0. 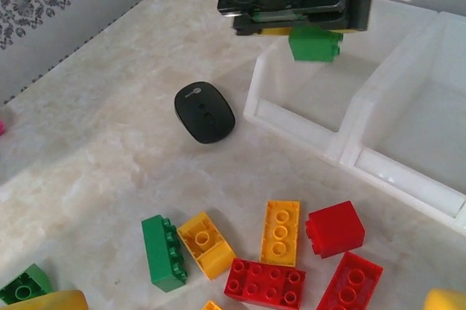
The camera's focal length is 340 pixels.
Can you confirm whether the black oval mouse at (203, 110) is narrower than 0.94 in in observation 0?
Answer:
Nope
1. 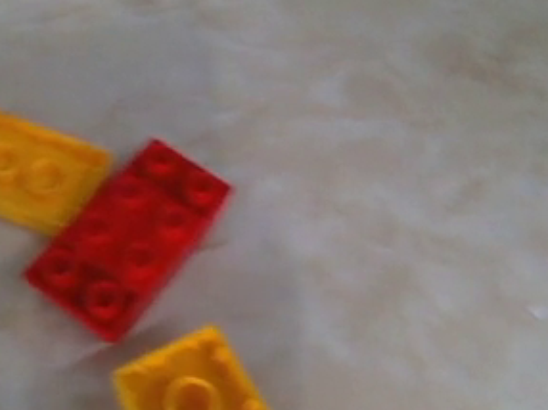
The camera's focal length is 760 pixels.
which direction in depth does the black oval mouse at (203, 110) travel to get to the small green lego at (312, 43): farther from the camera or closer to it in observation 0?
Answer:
Closer
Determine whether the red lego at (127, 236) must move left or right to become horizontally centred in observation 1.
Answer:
Right
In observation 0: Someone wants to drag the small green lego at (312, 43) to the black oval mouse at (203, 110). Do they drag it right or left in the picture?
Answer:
Left
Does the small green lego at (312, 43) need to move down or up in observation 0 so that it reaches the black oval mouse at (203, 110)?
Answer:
Down
